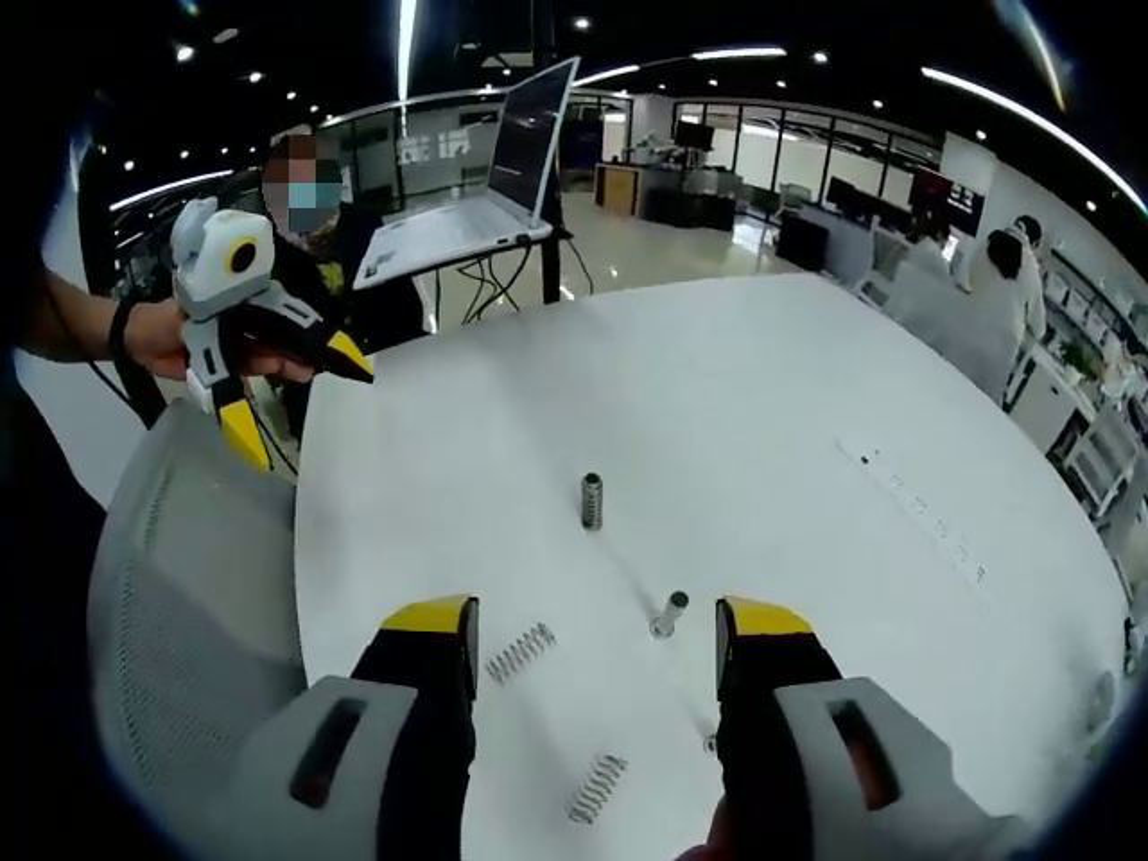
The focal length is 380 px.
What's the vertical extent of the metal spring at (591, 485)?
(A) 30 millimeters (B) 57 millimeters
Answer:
(B) 57 millimeters
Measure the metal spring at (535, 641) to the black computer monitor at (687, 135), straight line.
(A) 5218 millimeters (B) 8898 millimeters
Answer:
(A) 5218 millimeters
